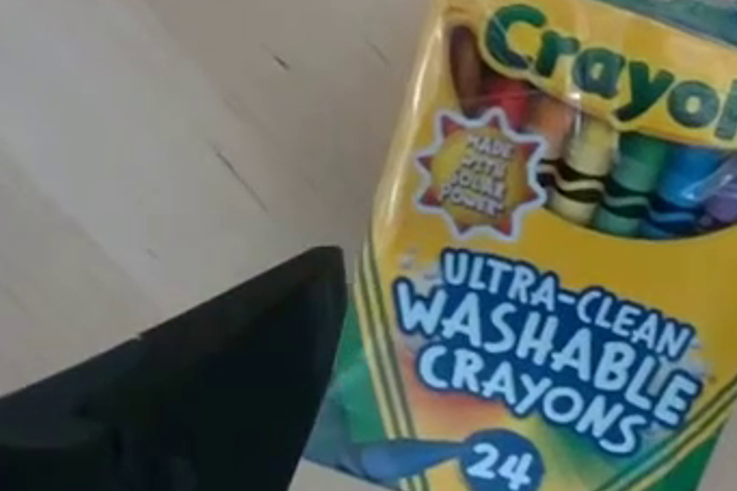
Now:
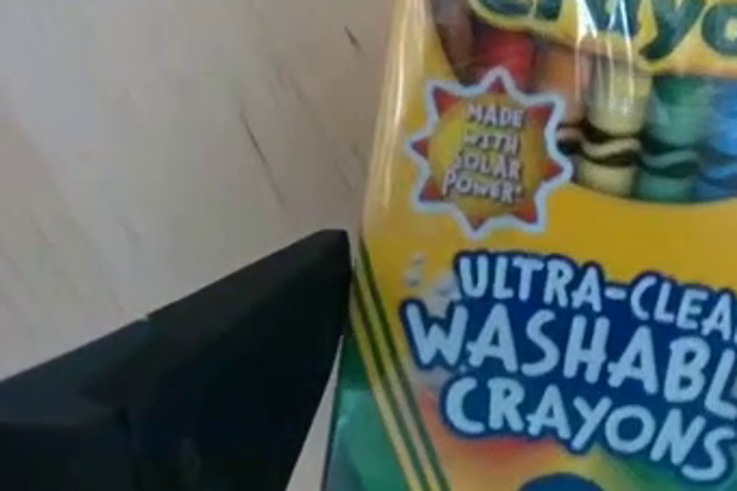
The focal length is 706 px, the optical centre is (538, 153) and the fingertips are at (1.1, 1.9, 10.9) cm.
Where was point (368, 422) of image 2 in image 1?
[357, 373]
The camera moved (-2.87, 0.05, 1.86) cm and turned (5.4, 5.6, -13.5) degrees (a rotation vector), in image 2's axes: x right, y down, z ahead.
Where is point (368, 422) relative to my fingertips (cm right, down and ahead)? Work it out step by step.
Match in image 1: (357, 373)
Lens distortion: small
Without the rotation = (357, 373) rotated by (-5.4, -5.6, 13.5) degrees = (216, 396)
Disparity in x = 216 - 368 = -152 px
Pixels from centre = 216 - 538 = -322 px
Depth = (focal length * move right - pixels from centre * move ahead) / disparity = (706 * (-2.87) - (-322) * 1.86) / (-152) = (-2026.22 - (-598.92)) / (-152) = -1427.3 / (-152) = 9.4 cm
Right of the camera = (x - centre x) * depth / focal length = (368 - 538) * 9.4 / 706 = -2.3 cm
Down from the camera = (y - centre y) * depth / focal length = (422 - 153) * 9.4 / 706 = 3.6 cm
Offset = (right, down, depth) - fingertips = (-2.3, 3.6, 9.4) - (1.1, 1.9, 10.9) = (-3.4, 1.7, -1.5) cm
If I closed now, would that point be between the fingertips? maybe
